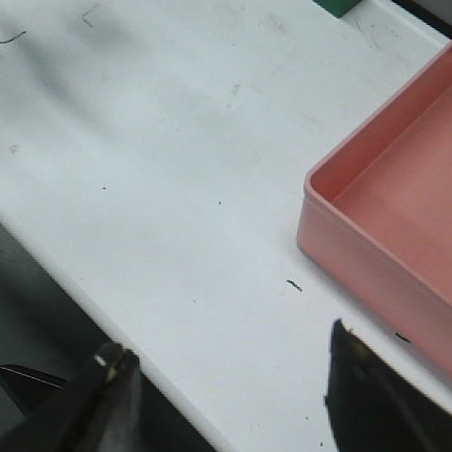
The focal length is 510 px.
How big is the sideways gap from the hand to the pink bin @ [428, 215], and which way (millimetres)?
184 mm right
What's the along-axis gap between the gripper tips and the pink bin @ [428, 215] (millimetres)?
352 mm
